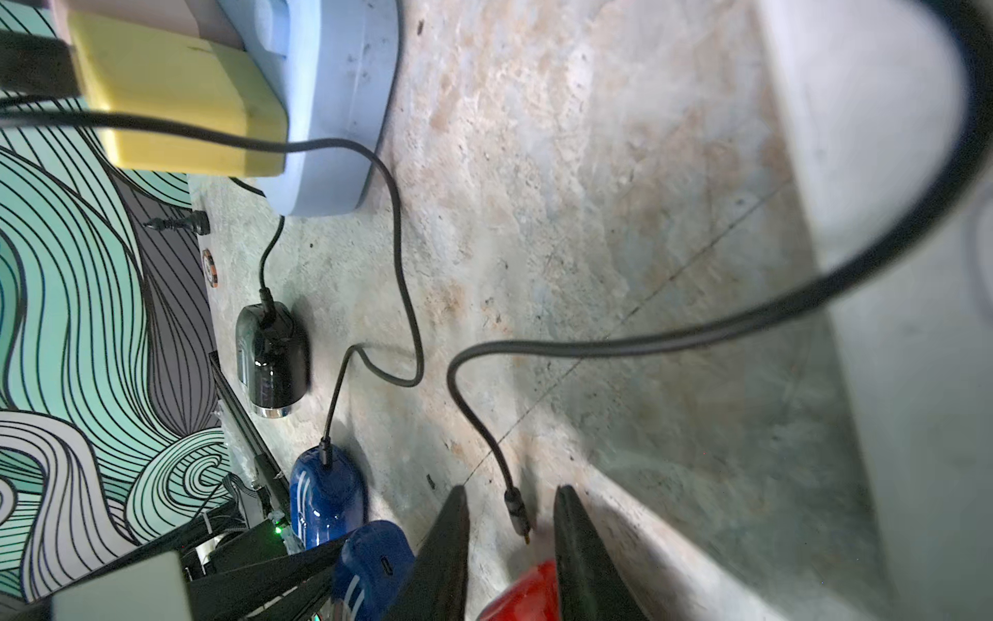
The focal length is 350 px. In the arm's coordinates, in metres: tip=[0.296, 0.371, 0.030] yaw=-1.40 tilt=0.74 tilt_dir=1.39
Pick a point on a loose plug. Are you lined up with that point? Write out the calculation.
Loose plug: pixel (517, 511)
Going straight down, the gripper lands at: (552, 464)
Offset right in the image ≈ -0.012 m
Offset up in the image ≈ -0.021 m
Image right, in the arm's axes = (cos(yaw), sin(yaw)) = (cos(-1.40), sin(-1.40)) = (0.170, -0.985)
Image up, in the arm's axes = (-sin(yaw), cos(yaw)) = (0.985, 0.170)
Move = offset right · image right + offset up · image up = -0.012 · (0.170, -0.985) + (-0.021) · (0.985, 0.170) = (-0.023, 0.008) m
Goal = tip + move = (0.296, 0.371) + (-0.023, 0.008) = (0.273, 0.379) m
Distance to move = √((-0.023)² + 0.008²) = 0.024 m
Lined up (within 0.02 m)? 0.024 ≥ 0.02, so no
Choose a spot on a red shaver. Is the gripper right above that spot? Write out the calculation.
Red shaver: pixel (516, 591)
Going straight down, the gripper lands at: (552, 464)
Offset right in the image ≈ 0.000 m
Offset up in the image ≈ -0.030 m
Image right, in the arm's axes = (cos(yaw), sin(yaw)) = (cos(-1.40), sin(-1.40)) = (0.170, -0.985)
Image up, in the arm's axes = (-sin(yaw), cos(yaw)) = (0.985, 0.170)
Move = offset right · image right + offset up · image up = 0.000 · (0.170, -0.985) + (-0.030) · (0.985, 0.170) = (-0.030, -0.005) m
Goal = tip + move = (0.296, 0.371) + (-0.030, -0.005) = (0.266, 0.366) m
Distance to move = √((-0.030)² + (-0.005)²) = 0.030 m
Lined up (within 0.02 m)? 0.030 ≥ 0.02, so no
